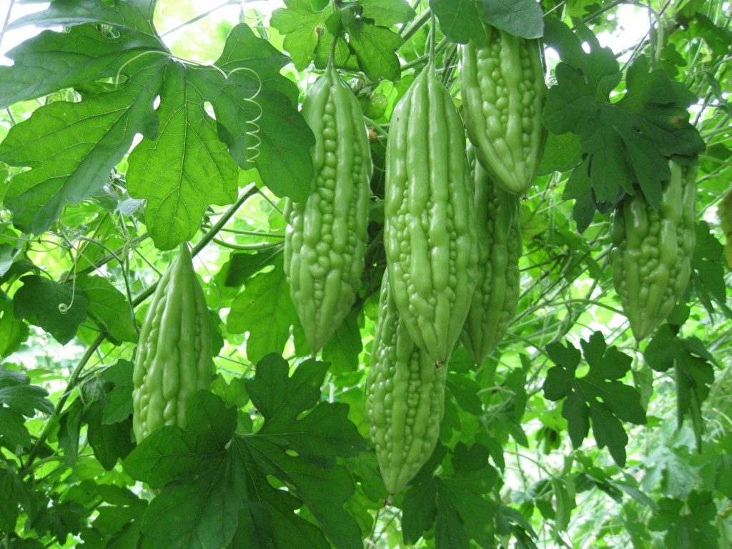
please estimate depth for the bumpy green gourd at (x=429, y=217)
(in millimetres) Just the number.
875
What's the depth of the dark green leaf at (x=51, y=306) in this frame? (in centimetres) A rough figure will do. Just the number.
111
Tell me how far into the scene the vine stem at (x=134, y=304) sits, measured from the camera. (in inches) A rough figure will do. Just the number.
46
